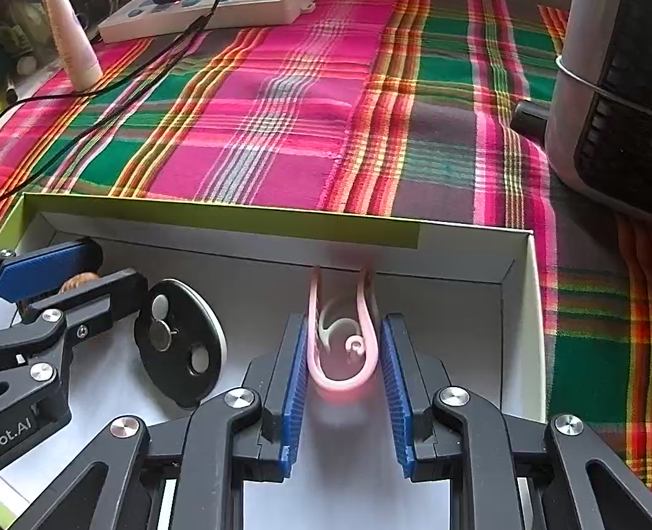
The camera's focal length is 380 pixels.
The cream tube at (68,25) lies at a distance from pixel (407,514) of about 39.9 centimeters.
From the camera's viewpoint, the closer of pixel (407,514) and the cream tube at (68,25) is pixel (407,514).
Of pixel (173,380) and pixel (195,64), the more distant from the viewpoint is pixel (195,64).
In the real scene, pixel (195,64) and pixel (173,380) are separated by 24.8 centimeters, point to point.
The distance of pixel (233,157) from pixel (228,471) is about 16.8 centimeters.
In this image, the depth of pixel (228,471) is roughly 6.1 centimeters.
The distance from pixel (523,209) to pixel (298,121) is 13.0 centimeters.
When pixel (298,121) and pixel (523,209) are compared by distance to the camera, the closer is pixel (523,209).
